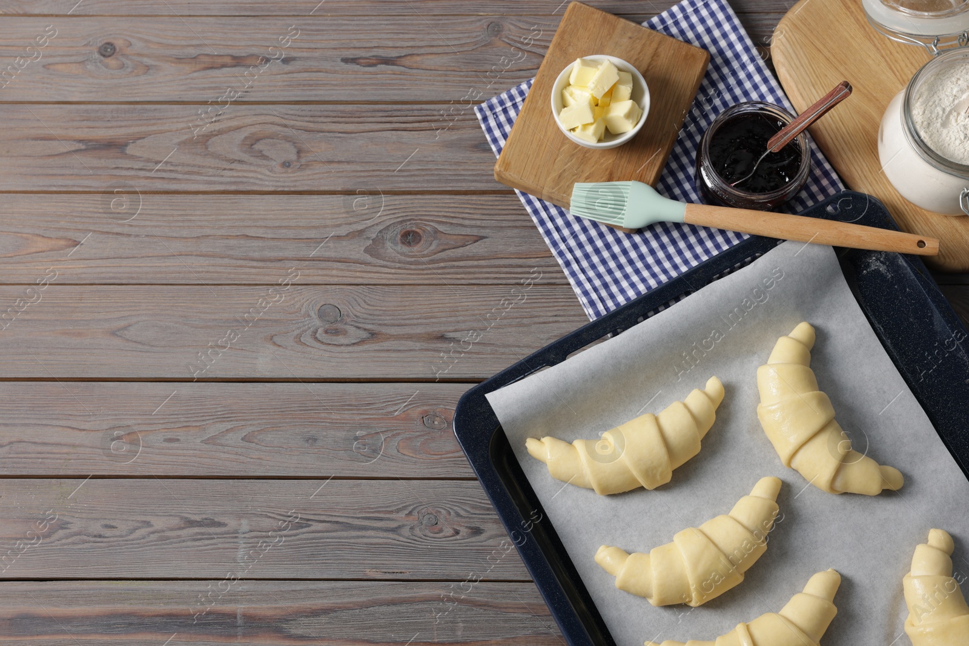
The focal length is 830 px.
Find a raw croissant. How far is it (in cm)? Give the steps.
Pixel: (634, 447)
Opposite edges: (552, 476), (715, 416)
Size in the image = √((715 - 552)² + (476 - 416)²) = 174 px
Physical size ≈ 11.8 cm
Distance = focal length · physical size / size in the image = 830 · 11.8 / 174 = 56.3 cm
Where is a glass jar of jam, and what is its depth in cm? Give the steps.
Pixel: (742, 155)
Opposite edges: (697, 169), (808, 148)
Size in the image = √((808 - 697)² + (169 - 148)²) = 113 px
Physical size ≈ 8.1 cm
Distance = focal length · physical size / size in the image = 830 · 8.1 / 113 = 59.5 cm
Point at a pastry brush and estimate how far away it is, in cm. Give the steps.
Pixel: (770, 224)
Opposite edges: (572, 195), (938, 248)
Size in the image = √((938 - 572)² + (248 - 195)²) = 370 px
Physical size ≈ 26.4 cm
Distance = focal length · physical size / size in the image = 830 · 26.4 / 370 = 59.2 cm
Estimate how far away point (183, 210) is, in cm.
68.5
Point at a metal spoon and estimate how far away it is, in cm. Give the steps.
Pixel: (802, 123)
Opposite edges: (731, 185), (850, 83)
Size in the image = √((850 - 731)² + (185 - 83)²) = 157 px
Physical size ≈ 10.3 cm
Distance = focal length · physical size / size in the image = 830 · 10.3 / 157 = 54.5 cm
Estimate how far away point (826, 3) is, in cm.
62.3
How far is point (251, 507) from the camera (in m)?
0.66
